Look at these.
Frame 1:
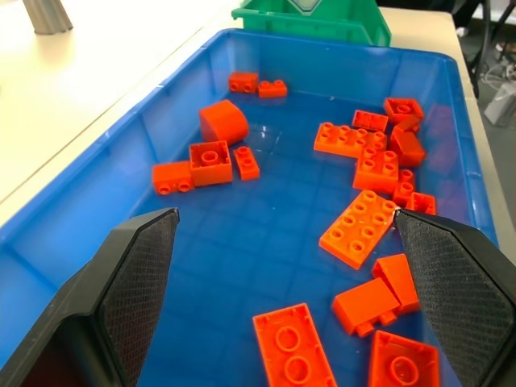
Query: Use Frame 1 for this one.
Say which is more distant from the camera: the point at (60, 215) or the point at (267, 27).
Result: The point at (267, 27).
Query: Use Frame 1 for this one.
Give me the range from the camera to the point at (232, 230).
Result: 218 mm.
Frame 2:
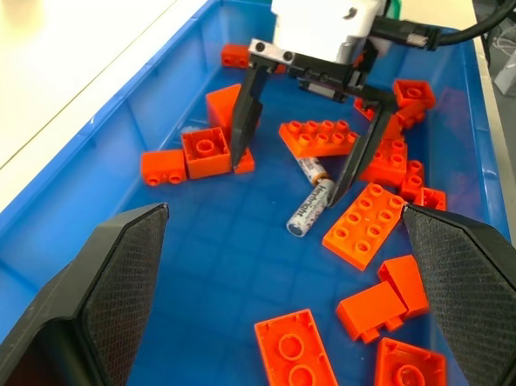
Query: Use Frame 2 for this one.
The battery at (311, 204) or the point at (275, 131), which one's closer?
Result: The battery at (311, 204).
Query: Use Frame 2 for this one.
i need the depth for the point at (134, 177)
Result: 235 mm.
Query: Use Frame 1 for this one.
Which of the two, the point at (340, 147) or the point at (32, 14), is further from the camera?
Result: The point at (32, 14).
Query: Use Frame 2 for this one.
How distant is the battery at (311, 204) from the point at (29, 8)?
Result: 444 mm.
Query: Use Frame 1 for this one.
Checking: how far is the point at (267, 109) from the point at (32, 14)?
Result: 408 mm.
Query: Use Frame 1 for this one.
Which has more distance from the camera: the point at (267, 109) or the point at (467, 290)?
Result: The point at (267, 109).
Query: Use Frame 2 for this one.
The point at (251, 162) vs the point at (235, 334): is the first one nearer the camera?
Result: Nope.
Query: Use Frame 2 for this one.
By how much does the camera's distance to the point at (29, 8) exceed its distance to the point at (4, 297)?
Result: 261 mm.
